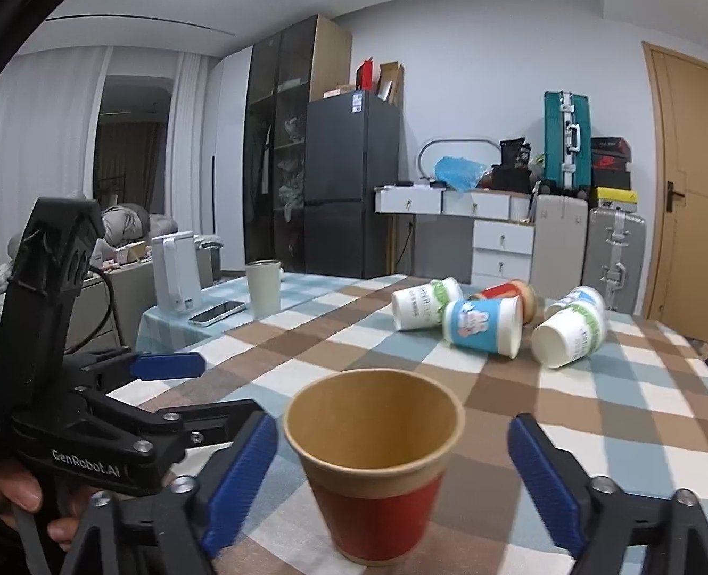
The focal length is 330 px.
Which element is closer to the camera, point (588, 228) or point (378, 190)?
point (588, 228)

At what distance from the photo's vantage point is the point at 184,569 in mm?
39

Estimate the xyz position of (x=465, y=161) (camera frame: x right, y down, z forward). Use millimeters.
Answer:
(677, -821, 1883)

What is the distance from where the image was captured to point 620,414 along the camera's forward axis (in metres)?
0.21

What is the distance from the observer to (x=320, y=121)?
85.39 inches

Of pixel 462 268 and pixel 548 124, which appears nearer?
pixel 548 124

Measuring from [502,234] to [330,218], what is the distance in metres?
1.16

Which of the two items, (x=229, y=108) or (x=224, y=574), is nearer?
(x=224, y=574)

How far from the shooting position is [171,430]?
0.355ft

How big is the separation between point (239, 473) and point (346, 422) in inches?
3.37

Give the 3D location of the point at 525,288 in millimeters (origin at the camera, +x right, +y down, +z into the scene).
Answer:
(245, -4, 426)

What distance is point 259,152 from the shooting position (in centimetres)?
266.2

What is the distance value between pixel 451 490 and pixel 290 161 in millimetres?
2696

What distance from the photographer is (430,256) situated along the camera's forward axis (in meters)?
2.41

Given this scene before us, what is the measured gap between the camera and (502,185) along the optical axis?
5.665ft

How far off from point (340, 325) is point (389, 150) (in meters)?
2.15

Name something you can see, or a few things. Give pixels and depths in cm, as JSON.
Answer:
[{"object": "white appliance", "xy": [175, 273], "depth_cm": 80.7}]

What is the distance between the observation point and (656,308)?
1572mm
